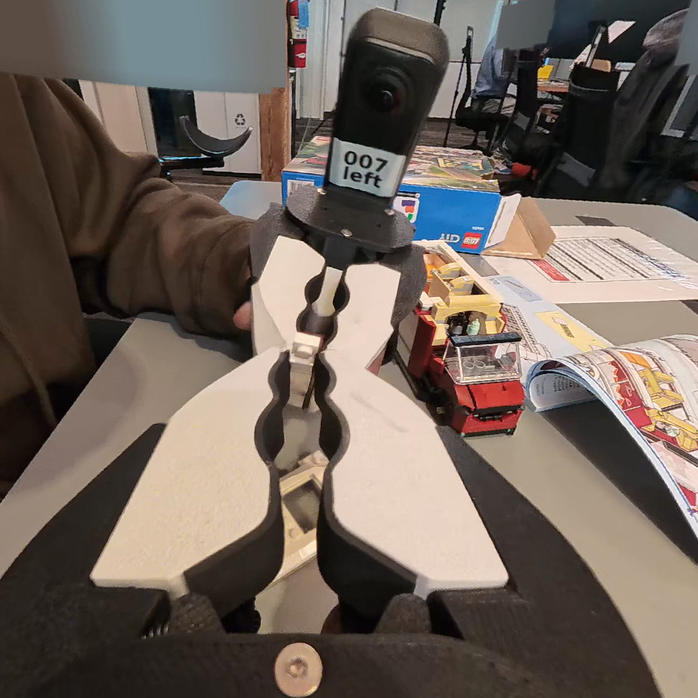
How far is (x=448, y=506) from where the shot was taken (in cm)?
7.5

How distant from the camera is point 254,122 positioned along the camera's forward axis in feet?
11.645

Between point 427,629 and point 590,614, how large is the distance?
2.4cm

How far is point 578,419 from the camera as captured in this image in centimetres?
32.4

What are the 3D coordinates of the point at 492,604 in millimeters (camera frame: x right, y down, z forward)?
(20, 38, 60)

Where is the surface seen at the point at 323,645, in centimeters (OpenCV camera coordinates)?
(-0.3, 3.7, 4.9)

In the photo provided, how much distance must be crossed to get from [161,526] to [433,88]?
20.6 cm

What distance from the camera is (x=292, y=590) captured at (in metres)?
0.195

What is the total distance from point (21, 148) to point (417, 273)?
26.2cm

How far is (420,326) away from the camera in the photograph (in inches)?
12.33

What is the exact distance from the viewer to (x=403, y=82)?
19.7cm

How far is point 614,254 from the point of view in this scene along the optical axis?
23.62 inches

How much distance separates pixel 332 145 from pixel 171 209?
0.187 m

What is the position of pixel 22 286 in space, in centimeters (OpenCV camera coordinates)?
(-21.1, -3.9, 25.1)

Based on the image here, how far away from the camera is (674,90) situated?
1862 mm

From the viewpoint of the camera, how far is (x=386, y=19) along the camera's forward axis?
19.0 centimetres

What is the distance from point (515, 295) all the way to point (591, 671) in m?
0.449

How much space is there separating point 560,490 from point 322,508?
9.54 inches
